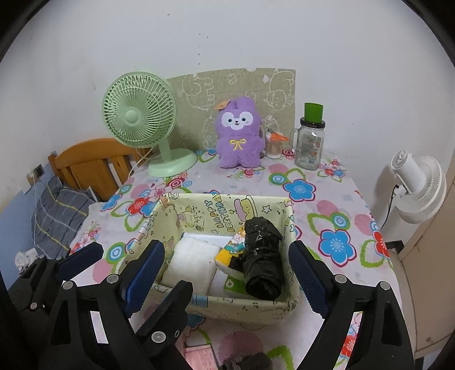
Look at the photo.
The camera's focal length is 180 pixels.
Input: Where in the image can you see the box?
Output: (x=287, y=309)
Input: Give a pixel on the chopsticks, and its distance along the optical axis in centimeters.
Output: Not in frame
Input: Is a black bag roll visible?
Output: Yes
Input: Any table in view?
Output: Yes
